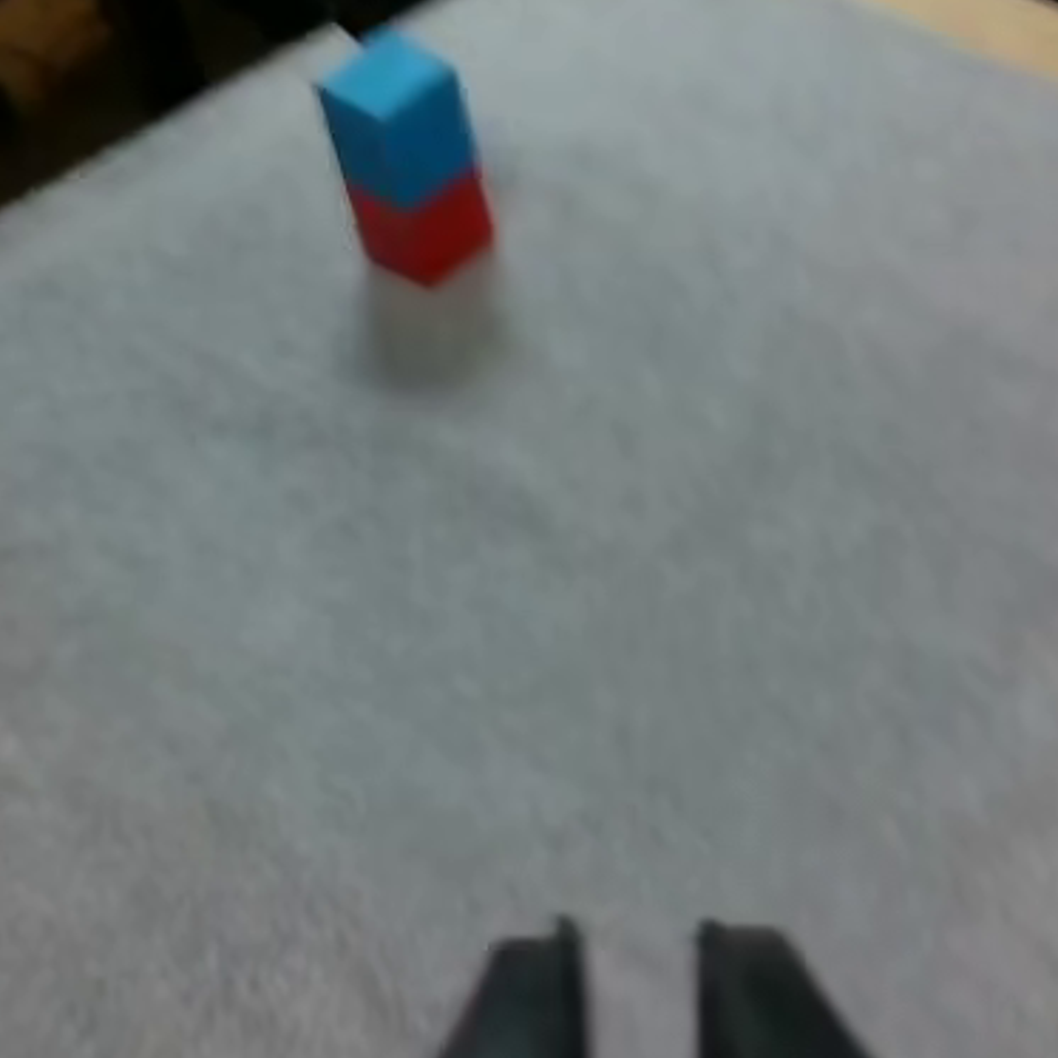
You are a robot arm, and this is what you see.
Width-wise, the blue cube located at (398,123) comes in at 5 centimetres.
